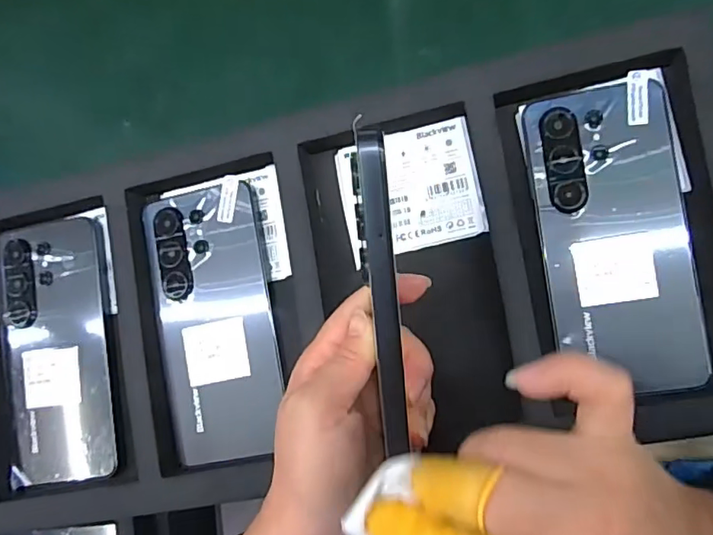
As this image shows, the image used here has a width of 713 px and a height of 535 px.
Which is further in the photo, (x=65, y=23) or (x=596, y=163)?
(x=65, y=23)

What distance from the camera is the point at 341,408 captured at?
232 millimetres

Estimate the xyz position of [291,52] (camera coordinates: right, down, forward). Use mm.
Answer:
(-41, -142, 366)

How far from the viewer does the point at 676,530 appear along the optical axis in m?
0.171

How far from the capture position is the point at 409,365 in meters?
0.253

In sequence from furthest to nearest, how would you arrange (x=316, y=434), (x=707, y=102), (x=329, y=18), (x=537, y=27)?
(x=329, y=18) → (x=537, y=27) → (x=707, y=102) → (x=316, y=434)

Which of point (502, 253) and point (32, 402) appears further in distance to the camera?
point (32, 402)

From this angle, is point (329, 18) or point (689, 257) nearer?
point (689, 257)

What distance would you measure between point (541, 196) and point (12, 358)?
14.00 inches

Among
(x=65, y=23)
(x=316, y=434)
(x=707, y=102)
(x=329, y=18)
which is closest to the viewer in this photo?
(x=316, y=434)

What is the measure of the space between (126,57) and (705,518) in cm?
44.3

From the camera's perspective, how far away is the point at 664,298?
0.273 metres

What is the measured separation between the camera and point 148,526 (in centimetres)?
50.7

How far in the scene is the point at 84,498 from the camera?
0.342 metres

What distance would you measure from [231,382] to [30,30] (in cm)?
32.1

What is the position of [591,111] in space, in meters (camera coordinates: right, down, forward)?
(0.132, -0.087, 0.292)

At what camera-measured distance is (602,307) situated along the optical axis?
281 millimetres

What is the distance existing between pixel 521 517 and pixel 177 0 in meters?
0.400

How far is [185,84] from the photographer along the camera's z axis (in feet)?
1.276

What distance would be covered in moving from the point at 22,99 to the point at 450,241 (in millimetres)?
350

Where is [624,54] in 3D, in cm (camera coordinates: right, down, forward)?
(14.9, -11.8, 28.8)

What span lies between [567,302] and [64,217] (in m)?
0.329

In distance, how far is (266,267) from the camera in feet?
1.123
